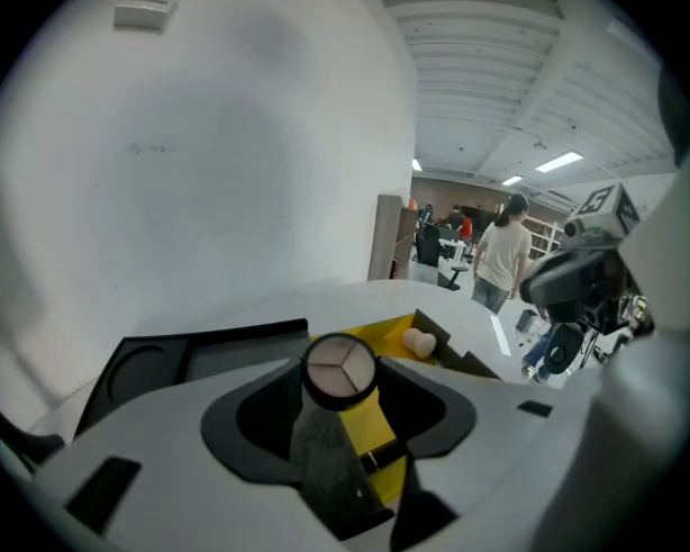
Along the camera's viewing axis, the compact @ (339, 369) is 107 mm out.
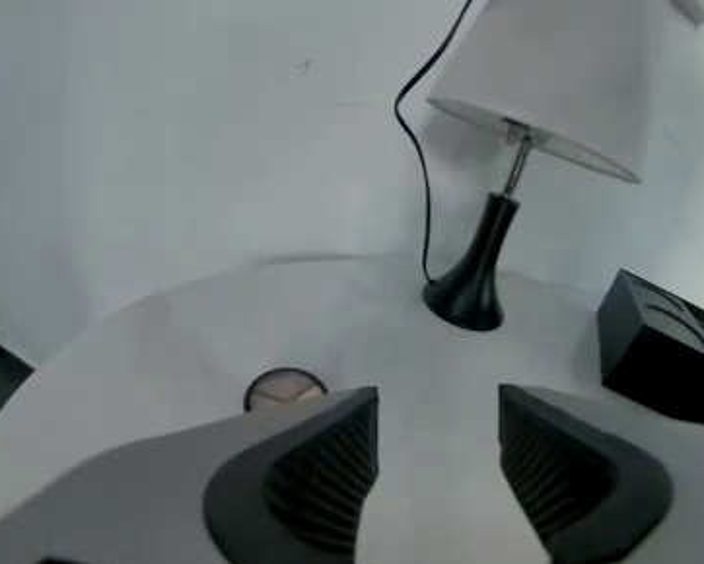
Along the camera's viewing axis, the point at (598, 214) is 348 mm out.
